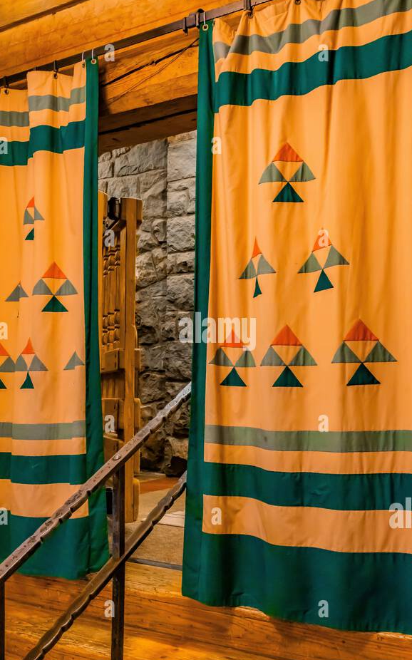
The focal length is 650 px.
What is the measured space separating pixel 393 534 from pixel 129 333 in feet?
6.56

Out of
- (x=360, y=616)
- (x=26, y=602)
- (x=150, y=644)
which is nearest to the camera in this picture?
(x=360, y=616)

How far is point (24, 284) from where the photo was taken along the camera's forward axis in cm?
271

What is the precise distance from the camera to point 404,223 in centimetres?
198

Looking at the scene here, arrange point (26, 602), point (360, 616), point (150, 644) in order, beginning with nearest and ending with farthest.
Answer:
point (360, 616)
point (150, 644)
point (26, 602)

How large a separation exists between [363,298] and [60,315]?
1.25 meters

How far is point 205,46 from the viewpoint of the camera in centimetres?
238

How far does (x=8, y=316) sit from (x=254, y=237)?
1.22 meters

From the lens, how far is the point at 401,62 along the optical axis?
6.60 feet

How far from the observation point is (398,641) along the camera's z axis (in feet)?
6.22

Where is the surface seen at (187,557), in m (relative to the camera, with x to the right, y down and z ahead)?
(-0.06, 0.80, 2.23)

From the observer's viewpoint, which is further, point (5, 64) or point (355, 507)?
point (5, 64)

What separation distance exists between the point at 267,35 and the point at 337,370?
118 cm

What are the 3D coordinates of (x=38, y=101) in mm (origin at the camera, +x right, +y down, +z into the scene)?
(-701, -956, 2779)

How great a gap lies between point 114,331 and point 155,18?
154 cm

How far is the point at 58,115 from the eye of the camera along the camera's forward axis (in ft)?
9.10

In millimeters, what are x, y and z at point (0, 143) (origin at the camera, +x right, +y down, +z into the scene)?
(-901, -814, 2894)

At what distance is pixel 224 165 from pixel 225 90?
0.25m

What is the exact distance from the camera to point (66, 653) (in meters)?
2.25

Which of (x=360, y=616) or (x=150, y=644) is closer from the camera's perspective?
(x=360, y=616)

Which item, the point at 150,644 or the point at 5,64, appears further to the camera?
the point at 5,64

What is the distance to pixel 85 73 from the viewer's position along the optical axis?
273cm

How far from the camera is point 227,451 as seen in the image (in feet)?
7.17
